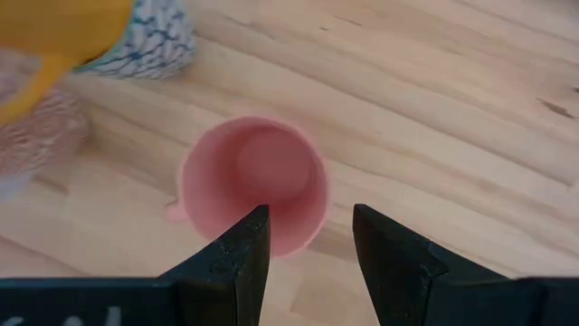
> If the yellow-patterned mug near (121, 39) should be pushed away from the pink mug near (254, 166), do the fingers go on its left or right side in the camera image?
right
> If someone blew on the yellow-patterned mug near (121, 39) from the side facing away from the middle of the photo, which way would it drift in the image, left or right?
right
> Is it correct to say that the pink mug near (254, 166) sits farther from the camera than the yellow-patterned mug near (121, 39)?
yes
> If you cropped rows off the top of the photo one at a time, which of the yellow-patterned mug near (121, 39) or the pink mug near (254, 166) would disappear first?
the yellow-patterned mug
